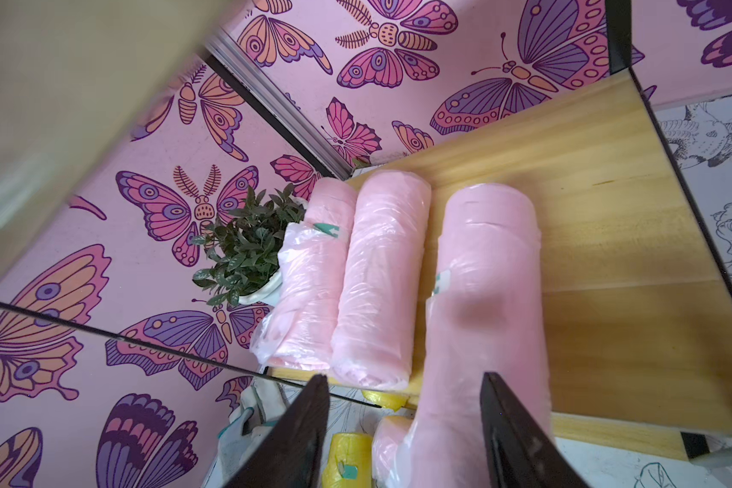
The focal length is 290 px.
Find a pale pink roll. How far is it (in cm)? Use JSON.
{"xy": [372, 342], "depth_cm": 14.4}
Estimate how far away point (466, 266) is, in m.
0.135
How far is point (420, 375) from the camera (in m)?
0.166
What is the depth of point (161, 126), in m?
0.480
